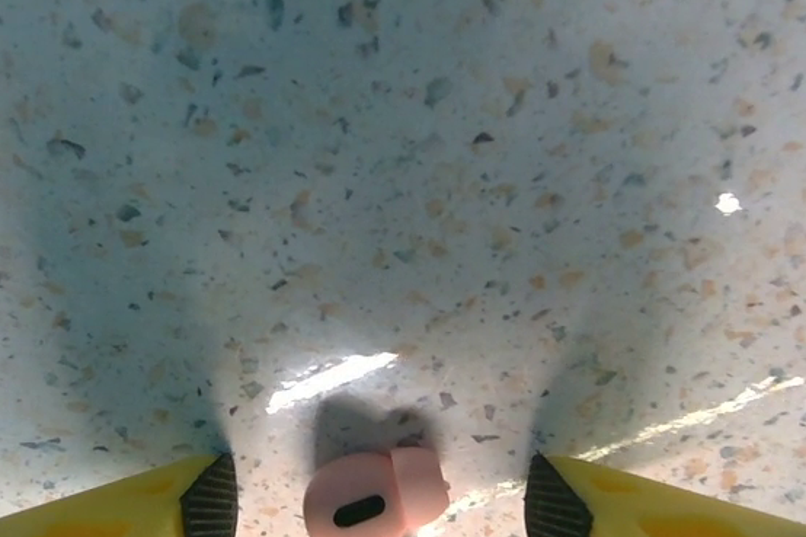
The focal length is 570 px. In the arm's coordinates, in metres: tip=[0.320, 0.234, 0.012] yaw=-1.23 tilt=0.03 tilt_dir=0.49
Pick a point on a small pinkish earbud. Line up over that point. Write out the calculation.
Small pinkish earbud: at (367, 499)
Where the gripper would land: (380, 485)
Gap right in the picture ≈ -0.001 m
Gap up in the picture ≈ 0.005 m, after correcting for the viewing angle (in raw pixels, the point is below the landing spot)
Picture right, in the arm's axes = (cos(yaw), sin(yaw)) = (cos(-1.23), sin(-1.23)) = (0.334, -0.942)
Picture up, in the arm's axes = (-sin(yaw), cos(yaw)) = (0.942, 0.334)
Move = gap right × picture right + gap up × picture up = -0.001 × (0.334, -0.942) + 0.005 × (0.942, 0.334) = (0.004, 0.003) m
New position = tip + move = (0.320, 0.234) + (0.004, 0.003) = (0.324, 0.237) m
Length of the move = √(0.004² + 0.003²) = 0.005 m
Lined up to begin with (within 0.02 m)? 0.005 < 0.02, so yes
